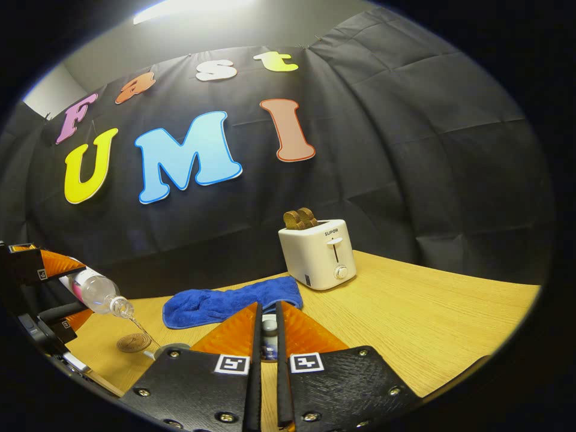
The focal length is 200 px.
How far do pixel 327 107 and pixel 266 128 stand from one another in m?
0.33

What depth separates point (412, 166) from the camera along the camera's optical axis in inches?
21.26

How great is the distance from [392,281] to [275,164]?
0.57m

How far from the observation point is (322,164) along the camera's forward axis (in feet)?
2.46

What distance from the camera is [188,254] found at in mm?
575

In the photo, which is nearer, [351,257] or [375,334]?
[375,334]

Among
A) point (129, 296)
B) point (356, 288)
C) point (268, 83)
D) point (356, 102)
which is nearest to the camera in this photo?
point (356, 288)

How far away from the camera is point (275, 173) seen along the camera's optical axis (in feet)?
2.26

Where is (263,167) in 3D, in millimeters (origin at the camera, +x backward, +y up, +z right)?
(-670, 200, -84)

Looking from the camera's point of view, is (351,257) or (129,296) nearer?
(351,257)

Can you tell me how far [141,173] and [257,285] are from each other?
0.60 metres

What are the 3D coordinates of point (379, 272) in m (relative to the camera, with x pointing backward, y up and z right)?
(-0.439, -0.159, 0.239)

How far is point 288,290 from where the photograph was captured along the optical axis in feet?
1.35

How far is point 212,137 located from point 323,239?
0.57 meters

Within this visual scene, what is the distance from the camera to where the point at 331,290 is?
0.42 metres

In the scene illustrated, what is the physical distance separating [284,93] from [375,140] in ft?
1.65

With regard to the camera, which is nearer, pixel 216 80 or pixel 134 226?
pixel 134 226

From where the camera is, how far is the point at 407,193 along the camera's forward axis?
582mm

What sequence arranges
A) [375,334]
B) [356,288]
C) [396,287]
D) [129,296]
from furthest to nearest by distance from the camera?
[129,296]
[356,288]
[396,287]
[375,334]

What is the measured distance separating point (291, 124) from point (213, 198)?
47.6 centimetres

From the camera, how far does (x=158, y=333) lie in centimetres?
28.0

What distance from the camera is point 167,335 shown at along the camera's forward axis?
27.7 cm

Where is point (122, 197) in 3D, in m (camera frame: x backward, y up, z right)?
(-0.510, 0.086, -0.600)
